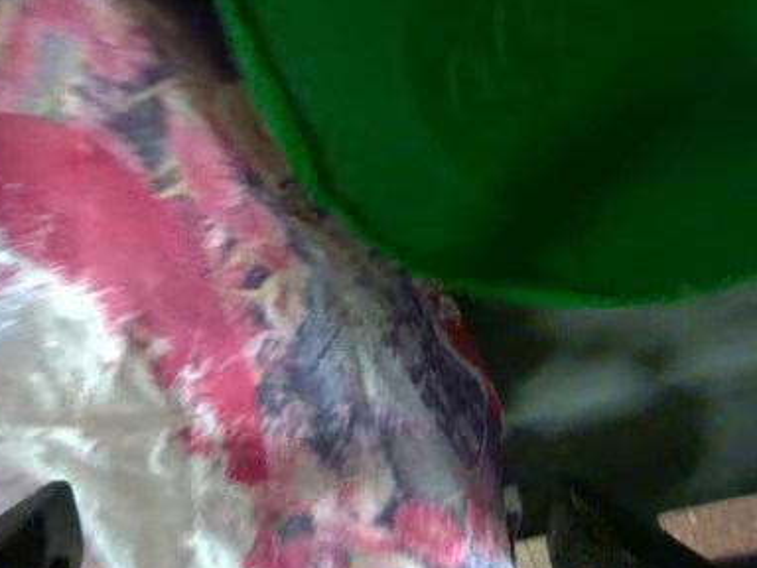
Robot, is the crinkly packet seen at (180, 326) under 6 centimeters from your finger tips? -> Yes.
